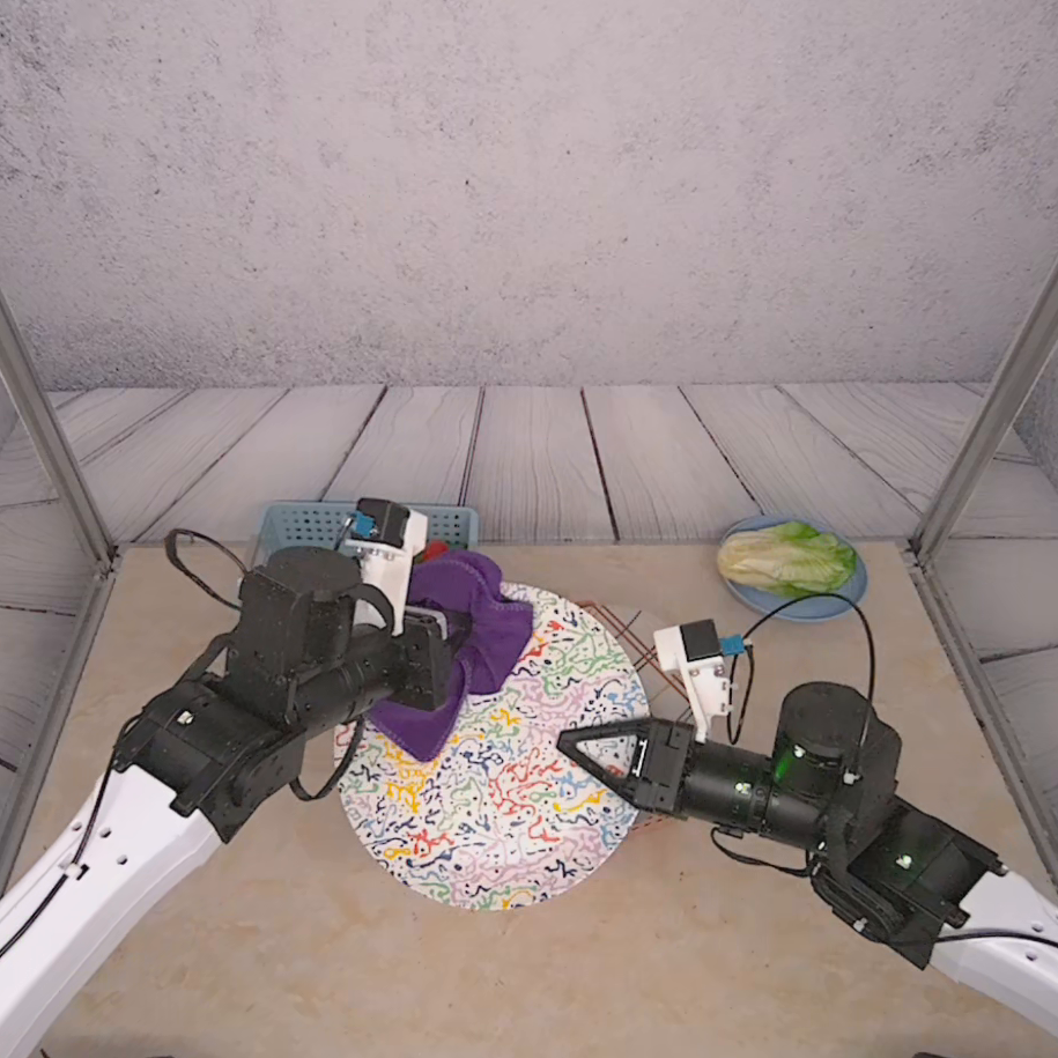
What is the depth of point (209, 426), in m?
1.127
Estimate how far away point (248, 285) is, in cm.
98.1
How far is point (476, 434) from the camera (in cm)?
113.2
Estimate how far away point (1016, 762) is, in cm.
105.9
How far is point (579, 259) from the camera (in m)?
0.961
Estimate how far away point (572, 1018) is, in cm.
83.3
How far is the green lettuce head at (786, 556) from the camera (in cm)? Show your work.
Opposite edges: (720, 540), (852, 573)
Real span ≈ 17.6 cm
Apparent span = sqrt((852 - 720)^2 + (573 - 540)^2) = 136 px
Focal length ≈ 870 px
Depth = focal length * real span / apparent span = 870 * 17.6 / 136 = 112.6 cm
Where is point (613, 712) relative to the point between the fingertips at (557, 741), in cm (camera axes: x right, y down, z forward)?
4.3, -2.2, 0.0
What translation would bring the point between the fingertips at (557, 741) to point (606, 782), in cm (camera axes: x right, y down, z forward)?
3.2, 2.4, -3.5
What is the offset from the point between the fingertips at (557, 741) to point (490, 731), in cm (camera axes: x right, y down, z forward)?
-5.1, -0.5, 1.9
